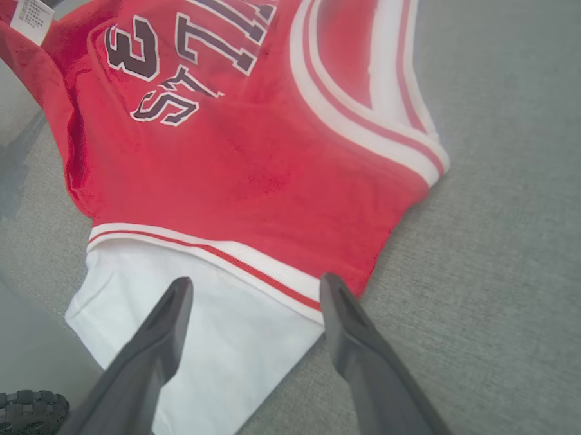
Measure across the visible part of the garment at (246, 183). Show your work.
True span ≈ 19.2 cm
Edge pixels: (91, 233), (432, 124)
Span in the image = √((432 - 91)² + (233 - 124)²) = 358 px
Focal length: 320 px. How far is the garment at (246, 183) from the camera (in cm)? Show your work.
Depth = focal length · true span / span in the image = 320 · 19.2 / 358 = 17.2 cm
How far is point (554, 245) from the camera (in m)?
0.11
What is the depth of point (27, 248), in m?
0.24
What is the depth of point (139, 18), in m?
0.22
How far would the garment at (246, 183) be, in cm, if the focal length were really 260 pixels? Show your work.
Depth = focal length · true span / span in the image = 260 · 19.2 / 358 = 13.9 cm
